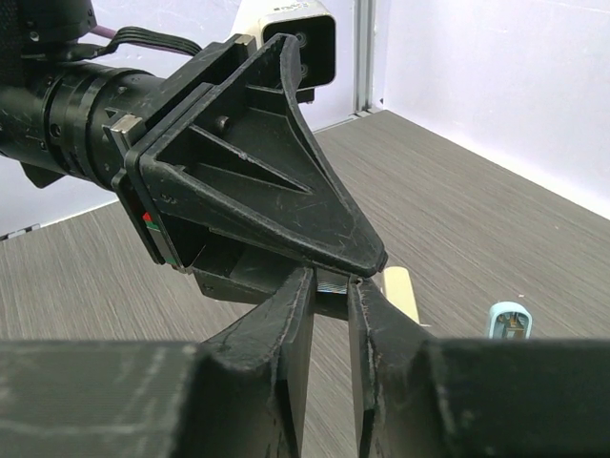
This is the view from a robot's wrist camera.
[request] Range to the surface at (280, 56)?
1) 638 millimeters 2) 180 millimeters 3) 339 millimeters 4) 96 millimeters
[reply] 2
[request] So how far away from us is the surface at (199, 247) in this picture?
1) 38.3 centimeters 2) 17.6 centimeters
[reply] 2
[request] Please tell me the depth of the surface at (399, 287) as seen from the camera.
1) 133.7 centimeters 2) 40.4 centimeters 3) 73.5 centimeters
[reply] 2
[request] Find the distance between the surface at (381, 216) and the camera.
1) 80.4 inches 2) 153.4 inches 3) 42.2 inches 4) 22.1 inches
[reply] 4
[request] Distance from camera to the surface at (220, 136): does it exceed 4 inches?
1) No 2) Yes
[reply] 2
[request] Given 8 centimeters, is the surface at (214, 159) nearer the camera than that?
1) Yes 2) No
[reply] 2
